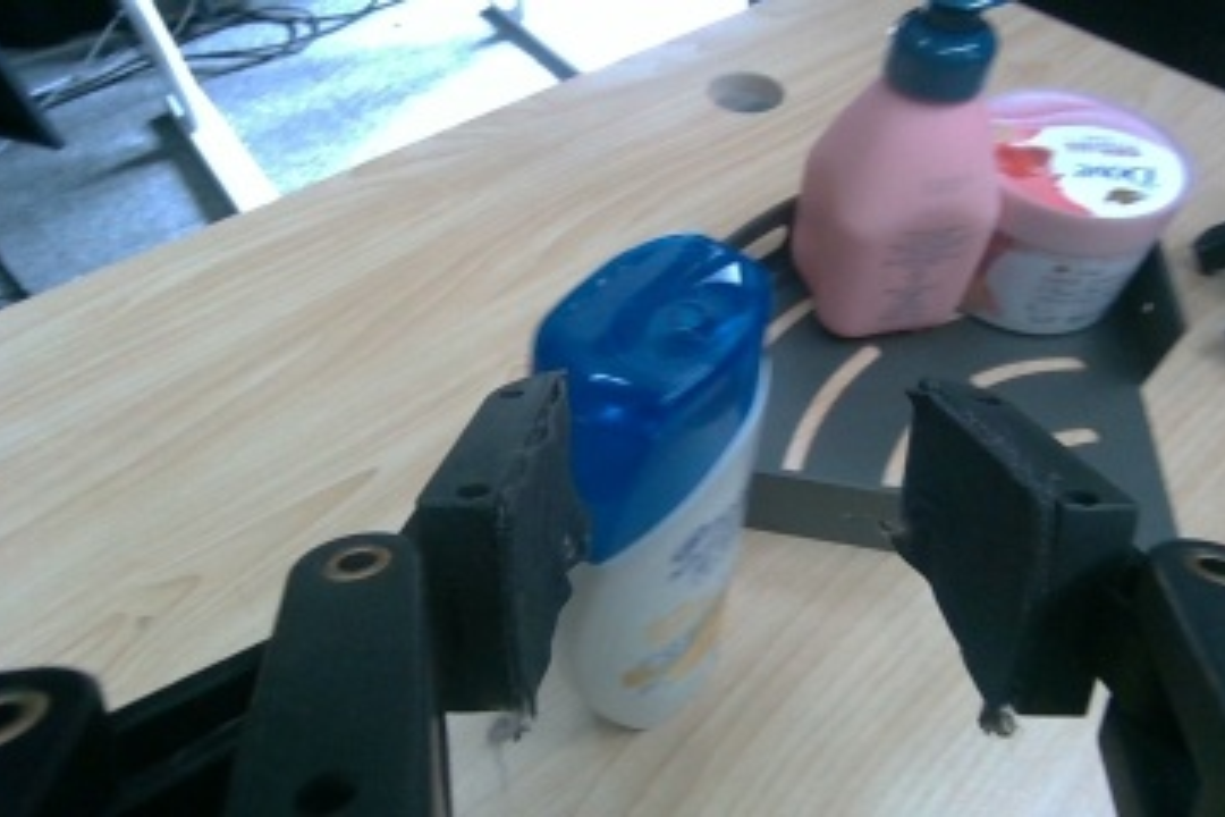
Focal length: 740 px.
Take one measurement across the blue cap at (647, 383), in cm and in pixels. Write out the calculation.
True size: about 3.8 cm
Edge pixels: (564, 300), (718, 454)
Size in the image = sqrt((718 - 564)^2 + (454 - 300)^2) = 218 px
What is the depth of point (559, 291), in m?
0.362
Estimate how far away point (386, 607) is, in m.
0.064
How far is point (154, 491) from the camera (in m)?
0.289
